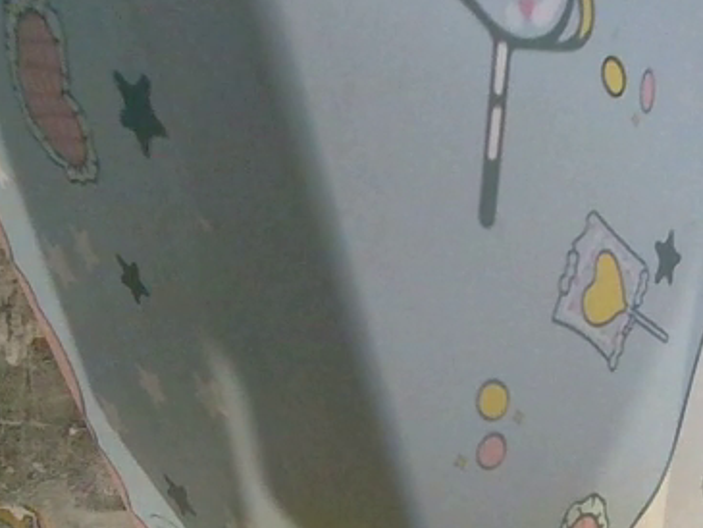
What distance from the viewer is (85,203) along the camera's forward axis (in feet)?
0.257

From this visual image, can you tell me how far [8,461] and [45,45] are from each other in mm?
61

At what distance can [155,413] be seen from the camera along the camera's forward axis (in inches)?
3.47

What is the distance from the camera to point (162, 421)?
8.7 centimetres

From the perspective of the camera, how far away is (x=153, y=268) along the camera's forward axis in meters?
0.072

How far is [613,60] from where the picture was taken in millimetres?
68

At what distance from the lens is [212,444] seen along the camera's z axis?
79 mm

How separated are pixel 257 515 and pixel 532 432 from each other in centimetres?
3.1

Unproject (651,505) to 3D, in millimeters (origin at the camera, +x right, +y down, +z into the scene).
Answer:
(34, 27, 81)

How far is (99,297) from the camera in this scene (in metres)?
0.086

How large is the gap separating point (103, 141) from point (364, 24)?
0.030m

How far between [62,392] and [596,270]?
78 mm

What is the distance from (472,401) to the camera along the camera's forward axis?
6.0 centimetres

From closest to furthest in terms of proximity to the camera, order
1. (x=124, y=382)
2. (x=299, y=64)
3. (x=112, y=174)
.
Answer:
1. (x=299, y=64)
2. (x=112, y=174)
3. (x=124, y=382)

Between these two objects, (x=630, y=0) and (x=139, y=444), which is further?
(x=139, y=444)

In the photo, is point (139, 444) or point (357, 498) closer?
point (357, 498)

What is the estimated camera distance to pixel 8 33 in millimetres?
76

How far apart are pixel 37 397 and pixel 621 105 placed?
8.6 cm

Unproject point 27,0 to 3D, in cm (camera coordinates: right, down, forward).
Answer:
(-2.8, -2.3, 7.1)

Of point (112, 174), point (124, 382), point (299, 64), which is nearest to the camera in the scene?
point (299, 64)

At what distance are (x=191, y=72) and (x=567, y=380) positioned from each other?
4.1 centimetres

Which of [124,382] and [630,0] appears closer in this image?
[630,0]

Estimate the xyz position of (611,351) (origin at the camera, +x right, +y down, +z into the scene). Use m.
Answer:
(0.026, 0.009, 0.072)
